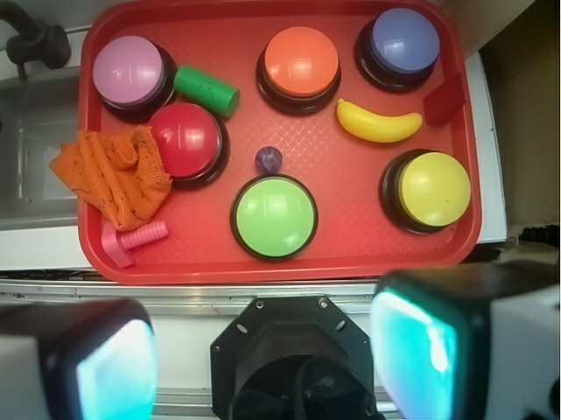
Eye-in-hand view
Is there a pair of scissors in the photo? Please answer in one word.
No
Estimate the true distance between the purple button at <403, 41> and the surface at <273, 91>. Answer in millimetres. Format: JSON
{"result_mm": 140}
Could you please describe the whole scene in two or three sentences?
A red tray holds several round push buttons in different colours, along with an orange cloth, a yellow banana-shaped item, a green cylinder, a pink bolt-like piece and a small dark ball. Part of a metal sink and tap can be seen at the left. Two gripper fingers with glowing turquoise surfaces reach in from the bottom of the view.
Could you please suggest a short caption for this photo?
Colourful buttons on a tray
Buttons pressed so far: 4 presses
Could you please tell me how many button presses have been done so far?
So far, 4 presses have been done.
